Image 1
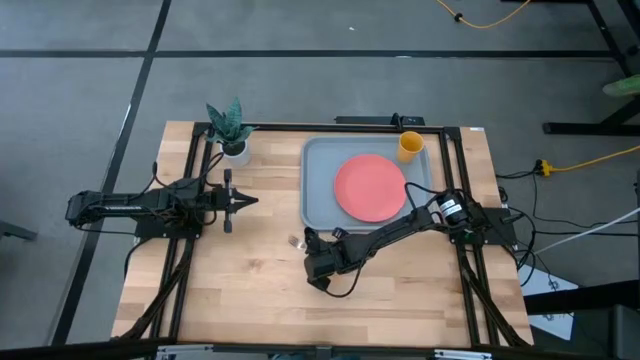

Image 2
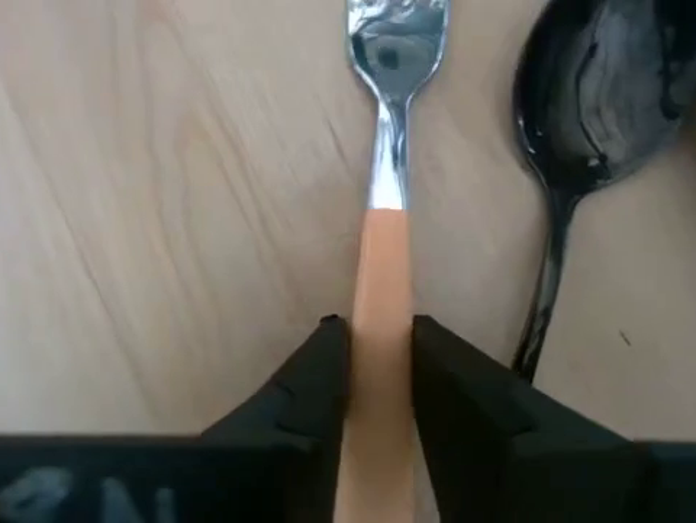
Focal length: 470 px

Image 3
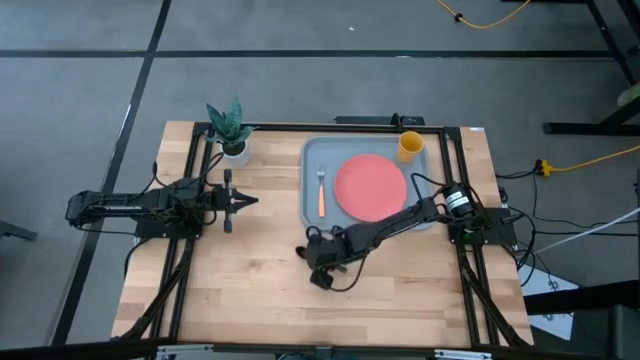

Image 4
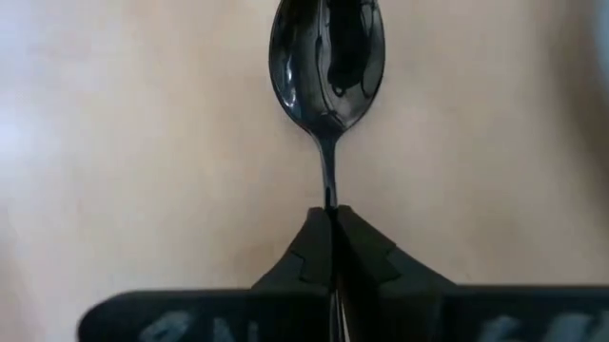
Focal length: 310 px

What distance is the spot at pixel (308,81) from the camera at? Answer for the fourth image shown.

4.0 inches.

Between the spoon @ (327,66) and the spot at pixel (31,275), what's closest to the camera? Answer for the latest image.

The spoon @ (327,66).

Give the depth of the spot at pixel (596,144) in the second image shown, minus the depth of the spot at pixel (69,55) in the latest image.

-0.9 inches.

